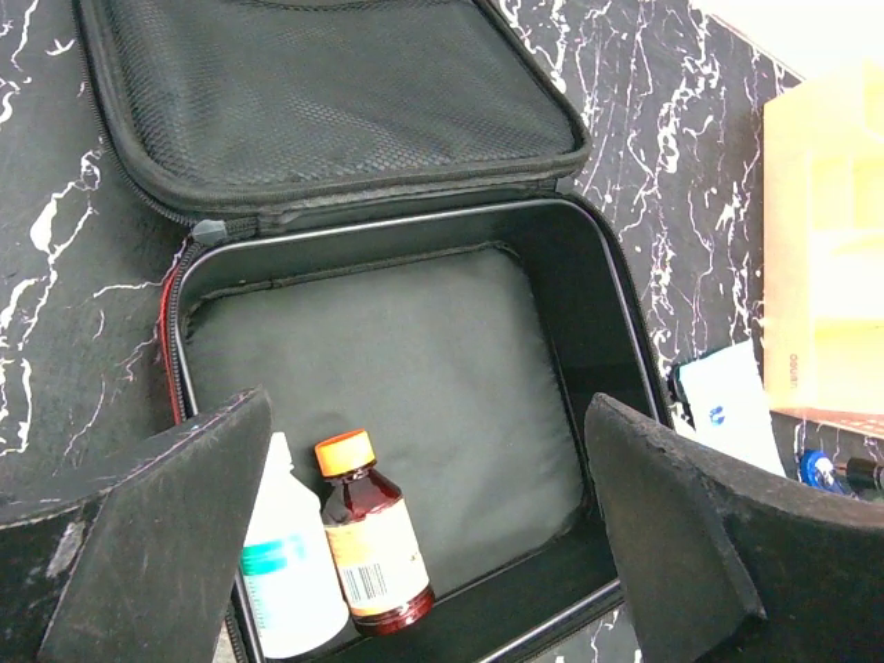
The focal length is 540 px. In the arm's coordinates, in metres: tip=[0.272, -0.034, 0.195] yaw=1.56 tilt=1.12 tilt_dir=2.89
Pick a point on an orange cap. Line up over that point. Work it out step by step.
Orange cap: at (346, 452)
Going straight down, the gripper lands at: (291, 422)
Error right in the image: about 0.020 m
Error up in the image: about -0.016 m
Image right, in the arm's axes = (cos(yaw), sin(yaw)) = (cos(1.56), sin(1.56)) = (0.011, 1.000)
Image up, in the arm's axes = (-sin(yaw), cos(yaw)) = (-1.000, 0.011)
Move = error right * image right + error up * image up = 0.020 * (0.011, 1.000) + (-0.016) * (-1.000, 0.011) = (0.016, 0.020) m
New position = tip + move = (0.272, -0.034) + (0.016, 0.020) = (0.288, -0.014) m
Distance to move = sqrt(0.016^2 + 0.020^2) = 0.026 m
Lined up before the move (within 0.02 m)? 0.026 >= 0.02, so no
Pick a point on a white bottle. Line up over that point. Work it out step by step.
White bottle: at (290, 573)
Going straight down, the gripper lands at: (291, 422)
Error right in the image: about -0.006 m
Error up in the image: about -0.071 m
Image right, in the arm's axes = (cos(yaw), sin(yaw)) = (cos(1.56), sin(1.56)) = (0.011, 1.000)
Image up, in the arm's axes = (-sin(yaw), cos(yaw)) = (-1.000, 0.011)
Move = error right * image right + error up * image up = -0.006 * (0.011, 1.000) + (-0.071) * (-1.000, 0.011) = (0.071, -0.007) m
New position = tip + move = (0.272, -0.034) + (0.071, -0.007) = (0.343, -0.041) m
Distance to move = sqrt(0.071^2 + (-0.007)^2) = 0.071 m
Lined up before the move (within 0.02 m)? 0.071 >= 0.02, so no
